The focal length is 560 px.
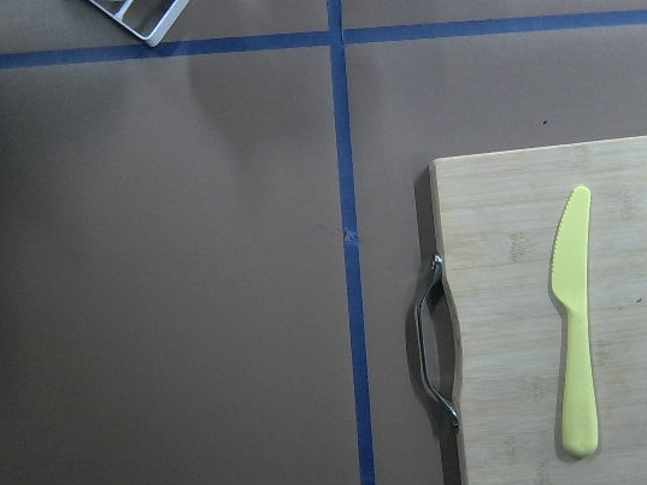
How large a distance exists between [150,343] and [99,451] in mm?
81

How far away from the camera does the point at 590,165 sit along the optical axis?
0.365 meters

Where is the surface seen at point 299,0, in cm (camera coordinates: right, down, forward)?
(-1.6, -16.3, 38.2)

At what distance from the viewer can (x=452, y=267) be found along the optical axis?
0.367 m

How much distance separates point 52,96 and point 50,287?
0.421ft

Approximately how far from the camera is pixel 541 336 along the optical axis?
1.196 feet

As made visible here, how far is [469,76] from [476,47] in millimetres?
20

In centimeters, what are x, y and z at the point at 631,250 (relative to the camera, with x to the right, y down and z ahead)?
(20.2, 0.6, 36.3)

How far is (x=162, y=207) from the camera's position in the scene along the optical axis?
14.97 inches

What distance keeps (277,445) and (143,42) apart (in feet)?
0.940

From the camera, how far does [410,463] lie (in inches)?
14.75

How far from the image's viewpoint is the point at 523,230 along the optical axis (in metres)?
0.365

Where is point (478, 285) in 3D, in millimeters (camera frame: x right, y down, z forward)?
(102, 29, 366)

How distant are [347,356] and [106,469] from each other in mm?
179

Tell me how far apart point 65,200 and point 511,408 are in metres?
0.328

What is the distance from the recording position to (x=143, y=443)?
377mm

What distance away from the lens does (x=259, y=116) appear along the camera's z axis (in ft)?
1.250

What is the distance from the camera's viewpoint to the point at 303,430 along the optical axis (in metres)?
0.376
